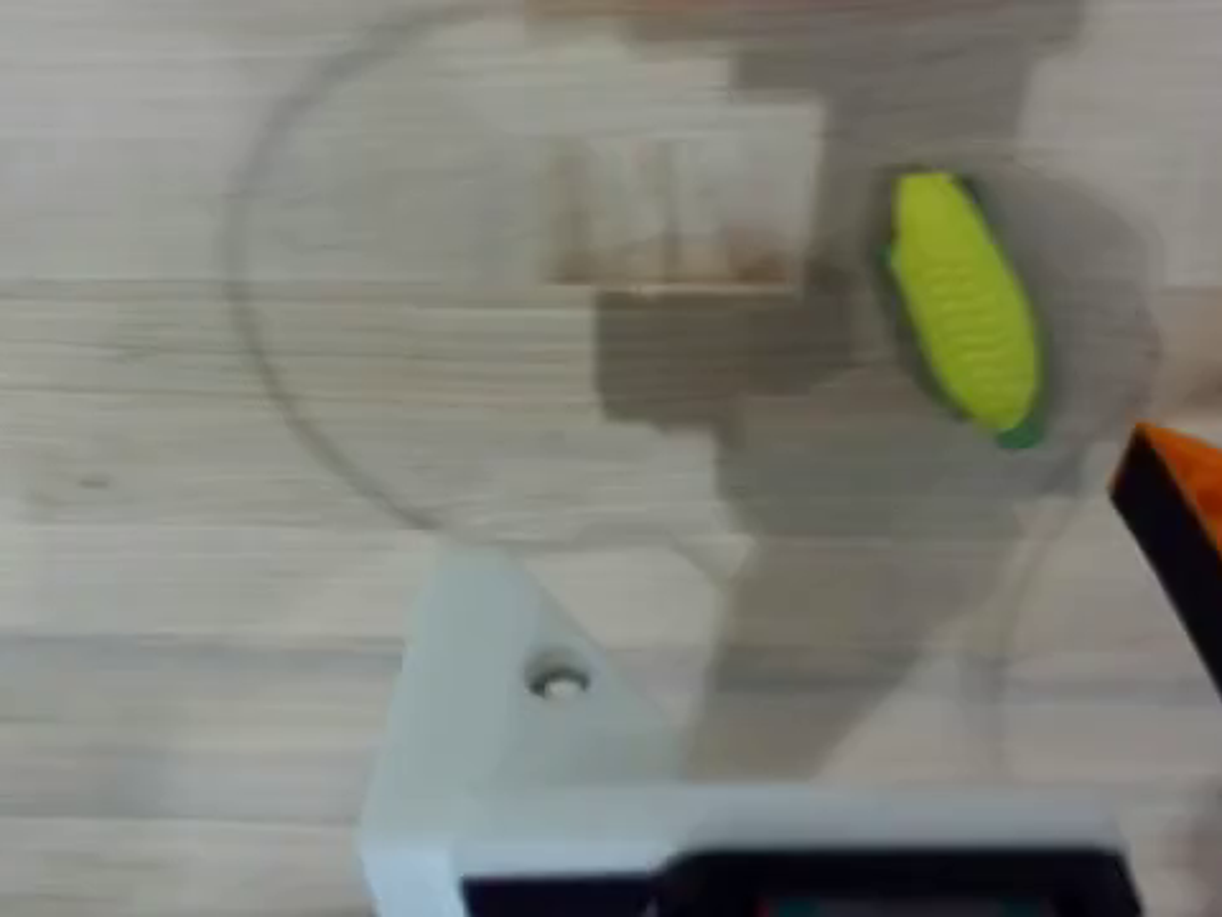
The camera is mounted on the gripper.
Hey, how wide's the corn (metres)? Number only.
0.038
How long is the corn from one end to the other (metres)? Number only.
0.100
The corn — depth (metres)? Number only.
0.291
